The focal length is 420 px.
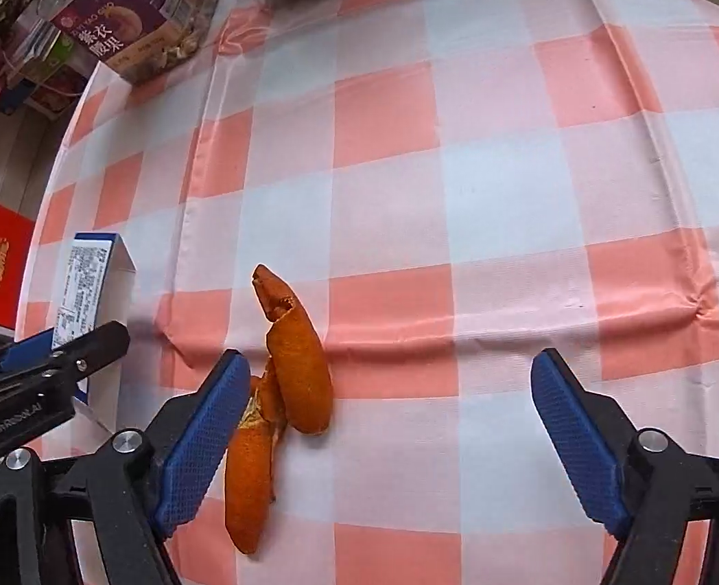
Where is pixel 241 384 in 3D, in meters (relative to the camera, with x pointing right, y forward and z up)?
(-0.032, 0.111, -0.026)

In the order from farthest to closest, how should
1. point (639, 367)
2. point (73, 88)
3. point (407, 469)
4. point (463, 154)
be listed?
point (73, 88) > point (463, 154) > point (407, 469) > point (639, 367)

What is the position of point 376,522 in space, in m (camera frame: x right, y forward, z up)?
(0.005, 0.160, -0.097)

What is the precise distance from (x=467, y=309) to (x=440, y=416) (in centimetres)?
4.4

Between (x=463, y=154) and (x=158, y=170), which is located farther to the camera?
(x=158, y=170)

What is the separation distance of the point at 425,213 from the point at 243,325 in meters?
0.103

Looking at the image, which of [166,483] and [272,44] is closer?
[166,483]

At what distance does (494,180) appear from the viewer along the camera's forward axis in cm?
17.2

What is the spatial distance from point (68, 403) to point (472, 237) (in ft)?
0.630

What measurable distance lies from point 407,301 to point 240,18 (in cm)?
26.6

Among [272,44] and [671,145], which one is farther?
[272,44]

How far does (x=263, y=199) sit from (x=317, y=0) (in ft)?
0.519

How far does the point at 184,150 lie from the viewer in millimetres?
260

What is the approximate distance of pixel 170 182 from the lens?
10.15 inches

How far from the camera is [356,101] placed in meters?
0.211

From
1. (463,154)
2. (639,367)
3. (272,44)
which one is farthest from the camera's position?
(272,44)

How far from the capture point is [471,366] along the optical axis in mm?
160

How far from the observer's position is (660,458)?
6.2cm

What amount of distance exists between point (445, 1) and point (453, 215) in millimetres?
141

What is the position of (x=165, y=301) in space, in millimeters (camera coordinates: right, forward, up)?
(-114, 232, -7)

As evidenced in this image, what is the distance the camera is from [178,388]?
0.710 feet

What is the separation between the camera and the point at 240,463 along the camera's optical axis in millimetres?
170

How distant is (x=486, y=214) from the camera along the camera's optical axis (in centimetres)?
17.1
